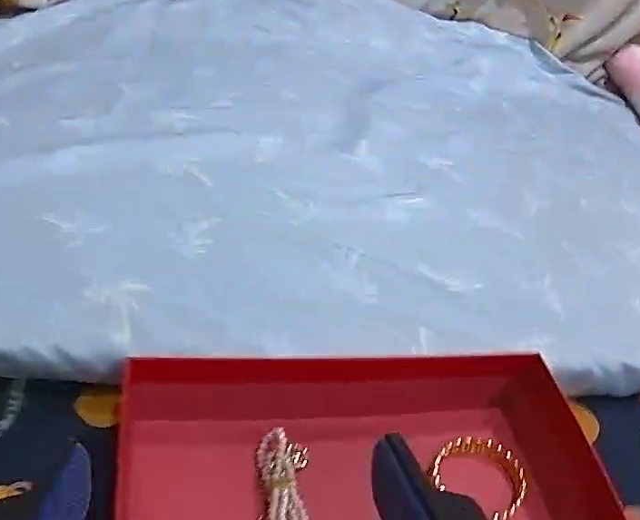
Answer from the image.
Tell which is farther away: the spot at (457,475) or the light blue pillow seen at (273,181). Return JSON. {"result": "light blue pillow seen at (273,181)"}
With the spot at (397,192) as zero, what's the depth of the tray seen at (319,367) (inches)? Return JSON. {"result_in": -7.4}
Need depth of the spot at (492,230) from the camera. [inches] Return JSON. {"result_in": 17.9}
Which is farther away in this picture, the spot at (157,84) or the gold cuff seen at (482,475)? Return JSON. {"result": "spot at (157,84)"}
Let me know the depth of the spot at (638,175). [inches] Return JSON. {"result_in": 28.4}
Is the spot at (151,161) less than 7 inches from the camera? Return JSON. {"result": false}
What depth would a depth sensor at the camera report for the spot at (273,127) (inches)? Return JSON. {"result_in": 20.6}
